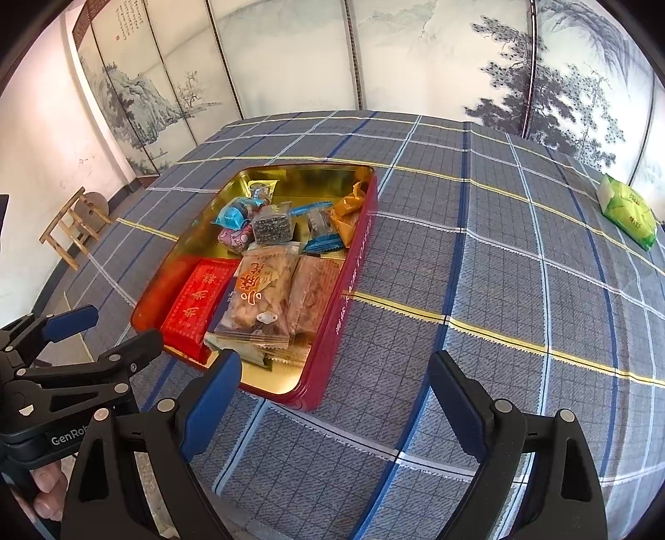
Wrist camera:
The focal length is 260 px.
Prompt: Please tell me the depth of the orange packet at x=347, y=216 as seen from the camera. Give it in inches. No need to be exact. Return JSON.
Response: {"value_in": 9}

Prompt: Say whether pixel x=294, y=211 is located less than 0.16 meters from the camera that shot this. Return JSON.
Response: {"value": false}

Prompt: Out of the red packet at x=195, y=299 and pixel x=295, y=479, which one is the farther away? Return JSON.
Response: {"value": "red packet at x=195, y=299"}

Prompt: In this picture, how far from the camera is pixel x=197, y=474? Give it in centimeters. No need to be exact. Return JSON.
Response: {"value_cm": 14}

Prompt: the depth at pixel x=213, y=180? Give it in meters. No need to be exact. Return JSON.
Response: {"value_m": 0.40}

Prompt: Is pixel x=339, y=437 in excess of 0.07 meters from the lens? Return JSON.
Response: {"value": true}

